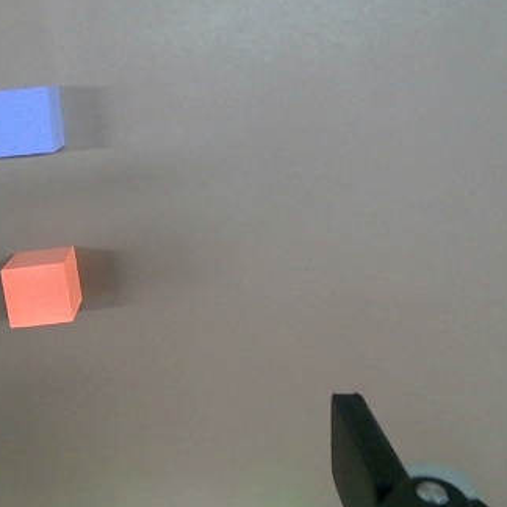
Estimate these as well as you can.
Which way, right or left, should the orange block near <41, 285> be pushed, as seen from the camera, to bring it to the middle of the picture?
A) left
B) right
B

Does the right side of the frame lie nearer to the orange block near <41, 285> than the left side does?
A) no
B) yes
A

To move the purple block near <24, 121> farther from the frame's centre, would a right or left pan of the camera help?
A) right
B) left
A

